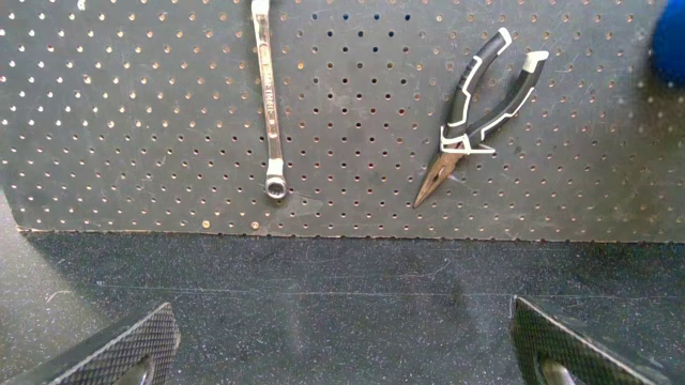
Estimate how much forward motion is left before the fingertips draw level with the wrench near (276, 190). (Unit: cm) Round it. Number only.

24

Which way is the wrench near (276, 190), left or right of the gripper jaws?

left

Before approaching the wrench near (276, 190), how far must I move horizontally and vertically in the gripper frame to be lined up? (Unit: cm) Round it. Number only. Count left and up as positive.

(7, -8)

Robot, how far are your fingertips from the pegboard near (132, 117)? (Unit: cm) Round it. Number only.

32

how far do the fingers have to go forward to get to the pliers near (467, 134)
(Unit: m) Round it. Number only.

0.24

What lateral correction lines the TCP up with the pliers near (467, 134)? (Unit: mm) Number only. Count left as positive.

-102

